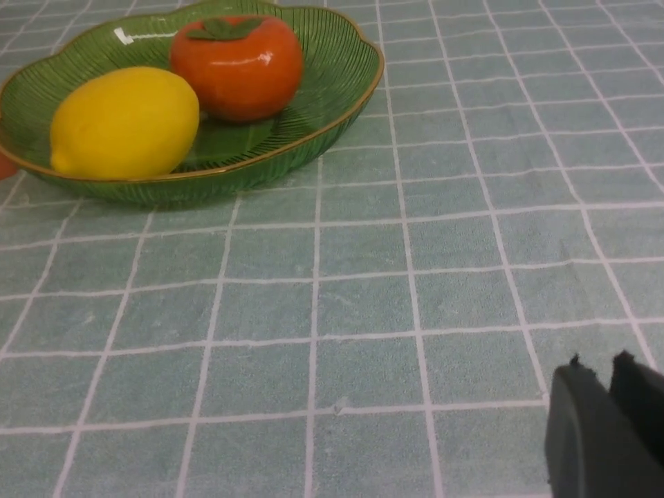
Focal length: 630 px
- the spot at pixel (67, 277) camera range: 33 centimetres
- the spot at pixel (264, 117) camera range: 42 centimetres
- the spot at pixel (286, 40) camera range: 40 centimetres
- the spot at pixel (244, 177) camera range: 34 centimetres
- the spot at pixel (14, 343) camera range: 30 centimetres
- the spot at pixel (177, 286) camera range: 32 centimetres
